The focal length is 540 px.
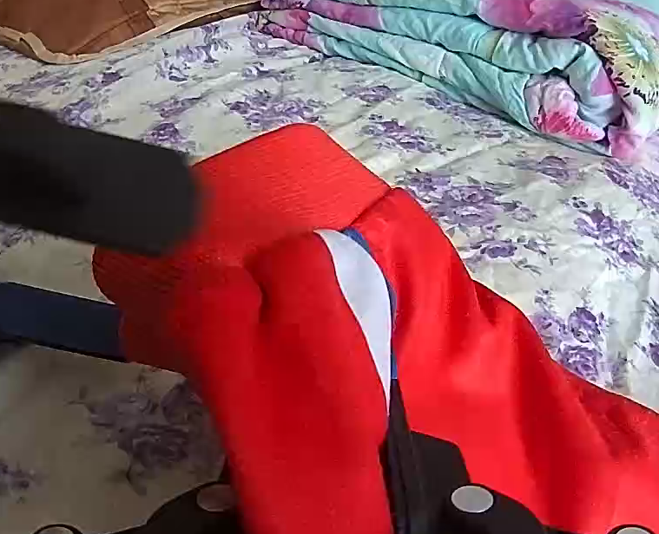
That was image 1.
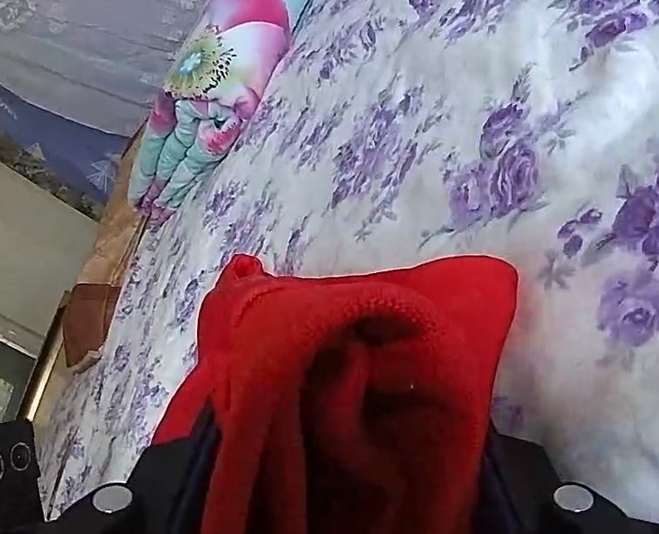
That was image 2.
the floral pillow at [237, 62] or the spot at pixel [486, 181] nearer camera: the spot at pixel [486, 181]
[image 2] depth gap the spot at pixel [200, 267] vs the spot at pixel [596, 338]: 34 cm
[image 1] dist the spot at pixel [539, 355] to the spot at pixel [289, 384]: 11 cm
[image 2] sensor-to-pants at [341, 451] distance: 9 cm
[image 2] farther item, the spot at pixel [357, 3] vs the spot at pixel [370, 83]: the spot at pixel [357, 3]
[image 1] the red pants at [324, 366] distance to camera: 8 cm
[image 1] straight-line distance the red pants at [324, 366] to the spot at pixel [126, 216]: 4 cm
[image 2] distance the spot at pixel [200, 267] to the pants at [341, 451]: 36 cm
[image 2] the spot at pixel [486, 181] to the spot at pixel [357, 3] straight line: 36 cm
